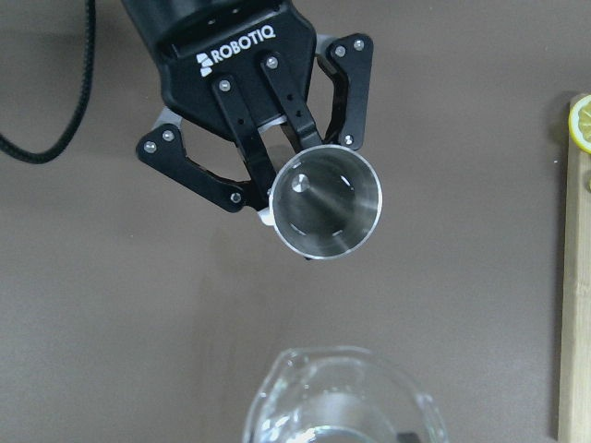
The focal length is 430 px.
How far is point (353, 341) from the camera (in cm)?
39.2
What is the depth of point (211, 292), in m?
0.388
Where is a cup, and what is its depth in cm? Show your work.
Position in the image: (323, 205)
Endpoints: (325, 145), (325, 259)
Span in pixels = 259 − 145 = 114 px
True span ≈ 4.9 cm
Depth = focal length × true span / span in pixels = 430 × 4.9 / 114 = 18.5 cm
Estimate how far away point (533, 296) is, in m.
0.404
